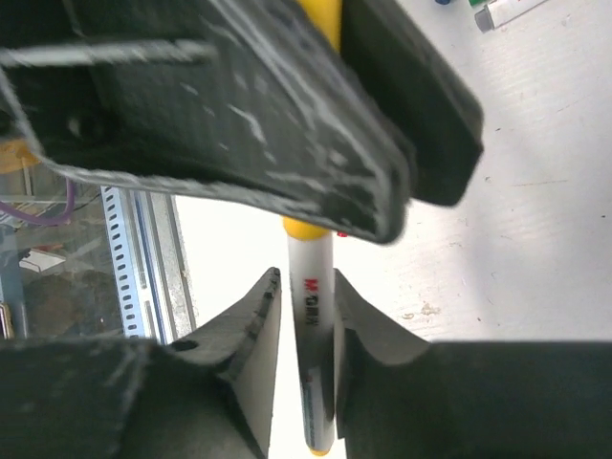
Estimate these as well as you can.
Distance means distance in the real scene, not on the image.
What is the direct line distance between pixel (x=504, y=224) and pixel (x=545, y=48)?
roughly 9.0cm
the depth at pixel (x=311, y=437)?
I'd say 11.3cm.
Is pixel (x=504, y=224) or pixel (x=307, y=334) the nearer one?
I'd say pixel (x=307, y=334).
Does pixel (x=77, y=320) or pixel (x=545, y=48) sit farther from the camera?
Pixel (x=77, y=320) is the farther one.
